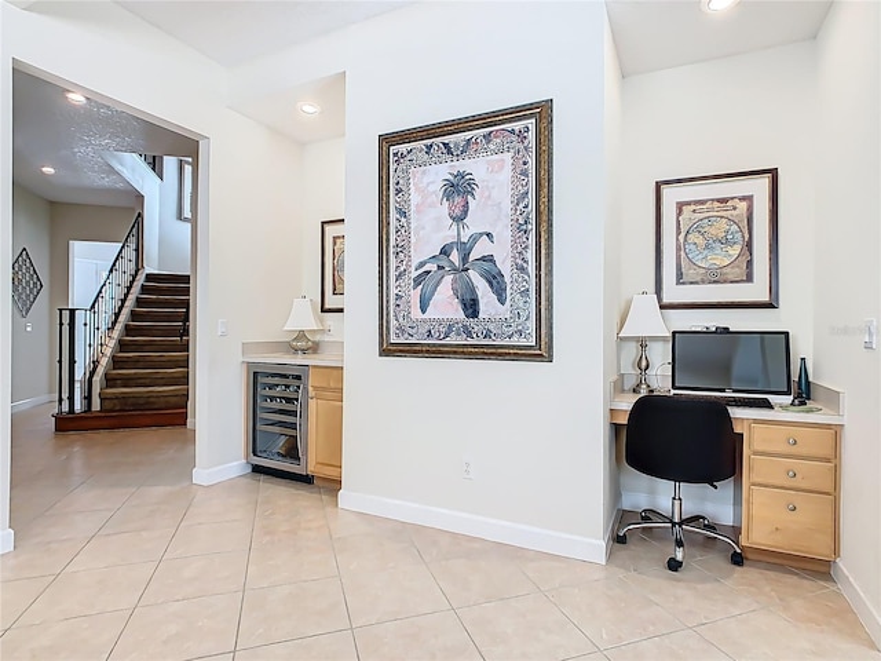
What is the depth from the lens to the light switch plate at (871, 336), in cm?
197.2
